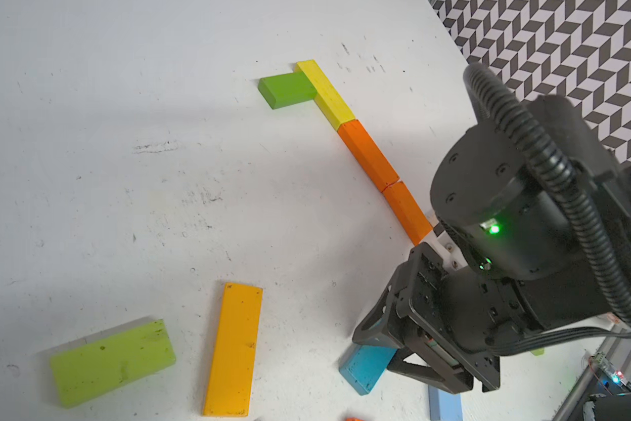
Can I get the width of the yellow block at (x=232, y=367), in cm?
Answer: 2.9
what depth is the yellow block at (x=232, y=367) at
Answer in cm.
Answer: 24.4
